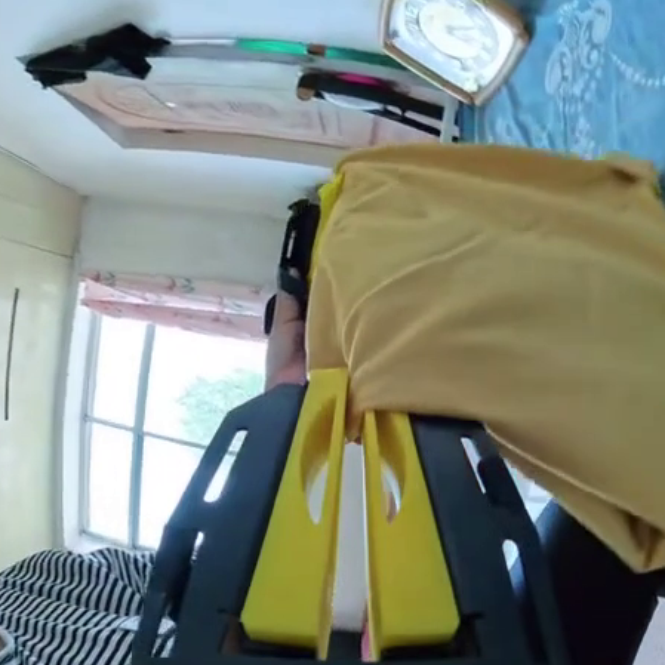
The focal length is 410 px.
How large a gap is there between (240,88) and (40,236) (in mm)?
3079

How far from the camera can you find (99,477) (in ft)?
15.24

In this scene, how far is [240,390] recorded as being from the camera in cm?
446.2

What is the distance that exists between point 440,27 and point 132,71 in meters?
1.32

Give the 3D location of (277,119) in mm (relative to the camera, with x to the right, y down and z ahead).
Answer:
(-355, -1364, 2476)

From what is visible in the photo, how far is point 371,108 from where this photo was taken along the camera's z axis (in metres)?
1.77

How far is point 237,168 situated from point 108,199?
6.807 ft

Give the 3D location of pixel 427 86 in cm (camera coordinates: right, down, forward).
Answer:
(38.1, -104.2, 156.6)

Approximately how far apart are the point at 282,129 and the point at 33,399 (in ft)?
12.48

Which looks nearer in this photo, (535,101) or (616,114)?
(616,114)

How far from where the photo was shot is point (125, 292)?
435.0cm

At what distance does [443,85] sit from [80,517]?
589.8 centimetres

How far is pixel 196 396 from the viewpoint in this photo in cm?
459.1

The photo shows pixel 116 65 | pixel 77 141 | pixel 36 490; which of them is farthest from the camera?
pixel 36 490

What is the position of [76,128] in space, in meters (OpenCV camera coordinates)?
(-1.944, -1.604, 2.652)

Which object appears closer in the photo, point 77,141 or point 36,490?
point 77,141

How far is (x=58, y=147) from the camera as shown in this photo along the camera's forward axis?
298.7 cm

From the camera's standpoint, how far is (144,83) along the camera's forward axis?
2.02 meters

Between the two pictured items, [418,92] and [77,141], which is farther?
[77,141]

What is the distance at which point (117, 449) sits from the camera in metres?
4.64

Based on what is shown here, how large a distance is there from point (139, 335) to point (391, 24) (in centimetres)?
428.4

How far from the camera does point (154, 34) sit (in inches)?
60.98

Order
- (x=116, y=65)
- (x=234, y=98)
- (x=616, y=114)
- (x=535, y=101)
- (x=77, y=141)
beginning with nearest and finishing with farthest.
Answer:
(x=616, y=114)
(x=535, y=101)
(x=116, y=65)
(x=234, y=98)
(x=77, y=141)
